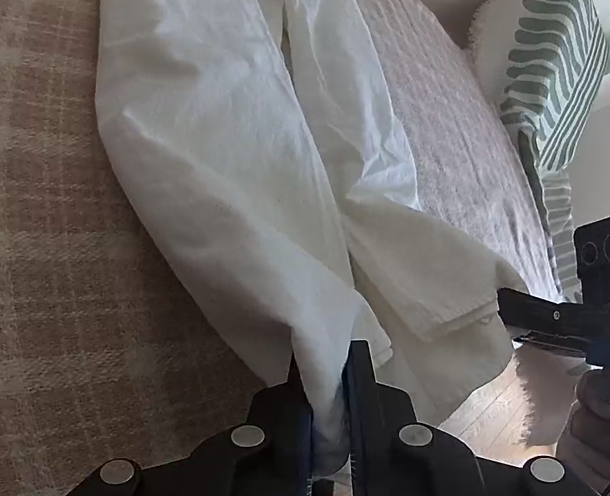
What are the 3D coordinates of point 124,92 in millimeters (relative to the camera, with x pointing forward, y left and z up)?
(143, 69, 58)

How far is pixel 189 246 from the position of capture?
0.13 meters

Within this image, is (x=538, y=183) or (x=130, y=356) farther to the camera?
(x=538, y=183)

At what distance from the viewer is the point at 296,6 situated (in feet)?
0.76

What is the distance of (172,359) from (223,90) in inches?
4.22

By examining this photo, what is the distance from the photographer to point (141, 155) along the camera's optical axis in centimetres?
13.6

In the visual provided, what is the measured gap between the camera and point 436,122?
1.430ft

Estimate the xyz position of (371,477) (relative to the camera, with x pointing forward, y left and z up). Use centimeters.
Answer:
(7.0, -1.2, -4.3)

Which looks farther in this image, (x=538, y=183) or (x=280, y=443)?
(x=538, y=183)

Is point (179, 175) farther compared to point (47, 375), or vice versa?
point (179, 175)

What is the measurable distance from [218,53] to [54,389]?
5.77 inches

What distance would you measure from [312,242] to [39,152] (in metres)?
0.11

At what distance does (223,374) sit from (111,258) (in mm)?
58

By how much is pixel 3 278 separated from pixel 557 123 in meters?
1.19

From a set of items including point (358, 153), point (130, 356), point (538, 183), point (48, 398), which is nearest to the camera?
point (48, 398)

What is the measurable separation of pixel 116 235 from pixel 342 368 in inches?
3.47

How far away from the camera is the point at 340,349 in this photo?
0.377 ft

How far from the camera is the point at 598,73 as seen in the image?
1004 mm

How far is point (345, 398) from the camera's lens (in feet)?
0.33

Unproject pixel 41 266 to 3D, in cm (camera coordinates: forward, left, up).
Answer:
(11.4, 8.2, -0.6)

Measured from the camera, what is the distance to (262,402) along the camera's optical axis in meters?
0.09

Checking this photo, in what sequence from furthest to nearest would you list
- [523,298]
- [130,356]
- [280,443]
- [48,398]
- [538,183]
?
[538,183] → [523,298] → [130,356] → [48,398] → [280,443]

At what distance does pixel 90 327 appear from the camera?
0.396 ft
